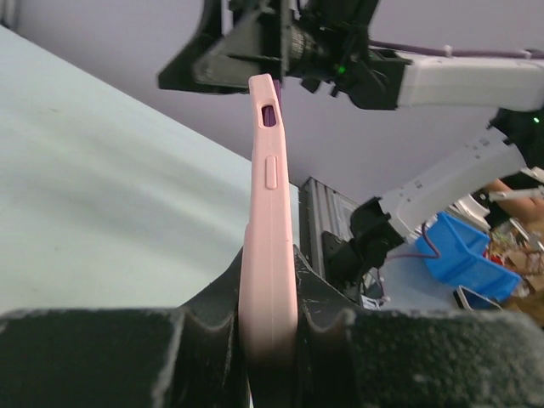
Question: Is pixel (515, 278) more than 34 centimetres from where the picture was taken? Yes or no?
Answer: Yes

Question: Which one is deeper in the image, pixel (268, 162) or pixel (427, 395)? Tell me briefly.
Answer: Pixel (268, 162) lies farther out.

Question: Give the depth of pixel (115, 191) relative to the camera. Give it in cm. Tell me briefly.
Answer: About 46.2 centimetres from the camera.

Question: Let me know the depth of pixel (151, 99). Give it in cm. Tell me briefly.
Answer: Maybe 74.8 centimetres.

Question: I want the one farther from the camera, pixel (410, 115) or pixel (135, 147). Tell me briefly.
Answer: Pixel (410, 115) sits farther back.

